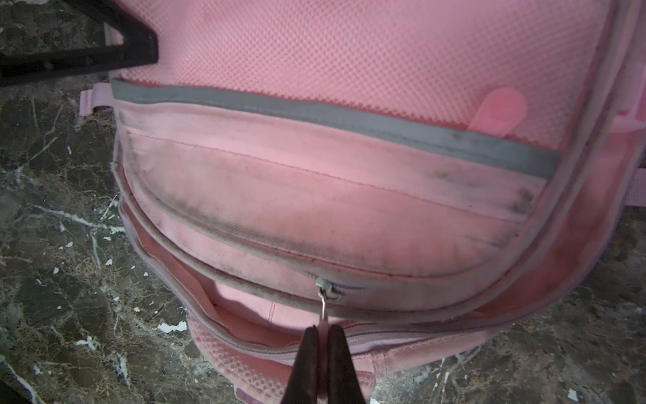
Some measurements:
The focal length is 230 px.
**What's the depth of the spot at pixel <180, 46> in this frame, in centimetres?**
10.8cm

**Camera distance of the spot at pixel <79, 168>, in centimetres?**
24.5cm

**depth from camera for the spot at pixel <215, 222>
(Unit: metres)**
0.114m

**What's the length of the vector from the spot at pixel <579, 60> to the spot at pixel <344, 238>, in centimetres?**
9.7cm

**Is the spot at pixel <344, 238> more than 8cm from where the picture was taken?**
yes

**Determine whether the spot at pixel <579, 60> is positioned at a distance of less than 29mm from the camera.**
no

